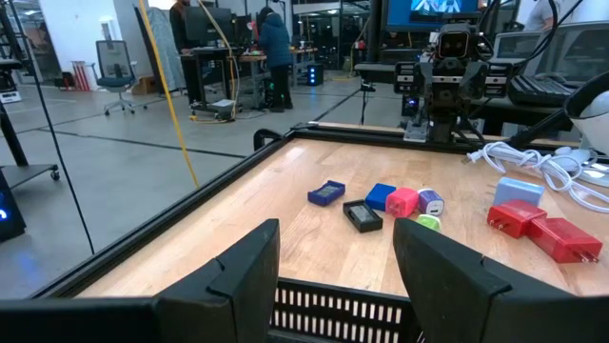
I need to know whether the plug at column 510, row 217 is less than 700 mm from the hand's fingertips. yep
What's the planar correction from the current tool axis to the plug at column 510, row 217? right 0.258 m, down 0.136 m
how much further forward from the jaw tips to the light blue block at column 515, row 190 0.305 m
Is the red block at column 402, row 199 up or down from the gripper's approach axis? down
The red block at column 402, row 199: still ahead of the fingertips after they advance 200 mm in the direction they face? yep
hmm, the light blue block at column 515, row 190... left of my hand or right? right
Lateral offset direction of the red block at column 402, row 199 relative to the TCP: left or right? right
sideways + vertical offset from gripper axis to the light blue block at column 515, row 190 right 0.284 m, down 0.113 m
